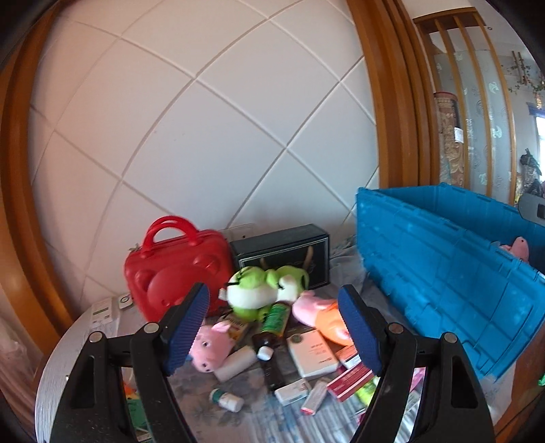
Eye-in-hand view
green bottle position in the image ... x=274, y=319
blue crate position in the image ... x=443, y=269
camera range to the spot at pixel x=210, y=291 ... 0.50 metres
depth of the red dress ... No red dress visible
the red toy case camera depth ... 0.45 metres
